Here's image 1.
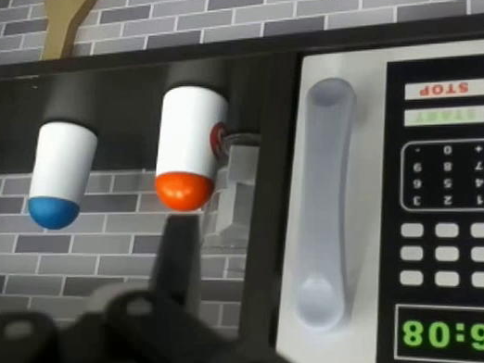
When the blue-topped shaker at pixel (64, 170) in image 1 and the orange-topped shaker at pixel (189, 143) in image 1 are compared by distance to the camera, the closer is the orange-topped shaker.
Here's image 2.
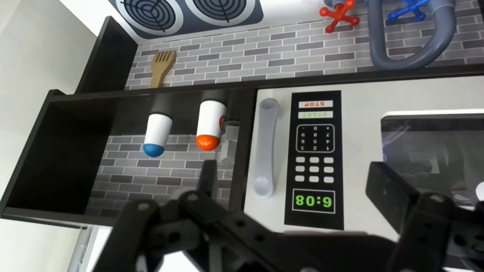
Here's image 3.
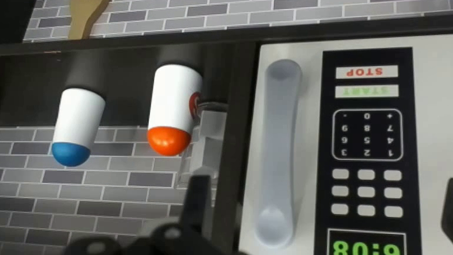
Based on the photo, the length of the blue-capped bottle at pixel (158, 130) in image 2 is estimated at 6 cm.
